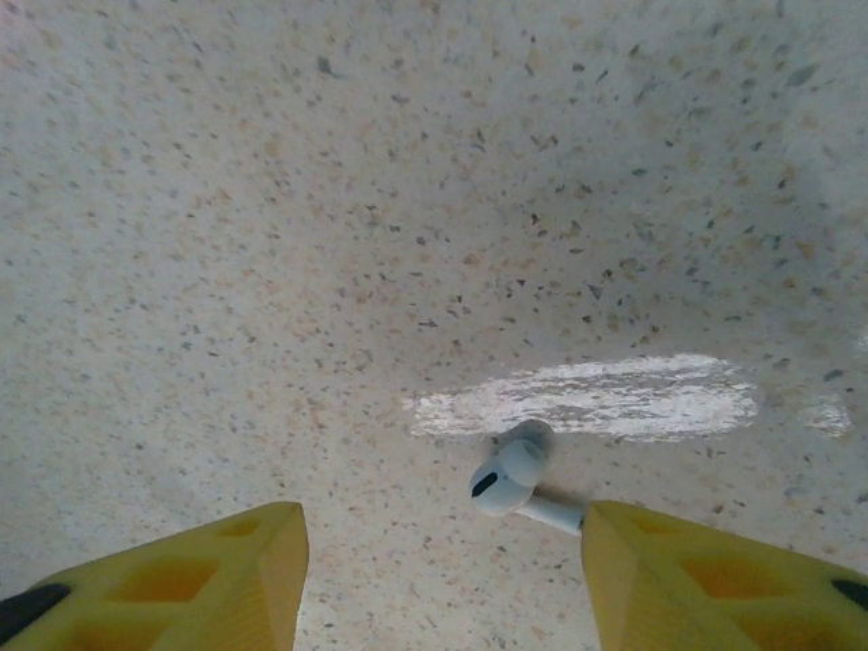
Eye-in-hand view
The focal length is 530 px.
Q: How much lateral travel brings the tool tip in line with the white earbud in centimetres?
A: 1.6 cm right.
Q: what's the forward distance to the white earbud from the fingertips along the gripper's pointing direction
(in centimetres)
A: 3.8 cm.
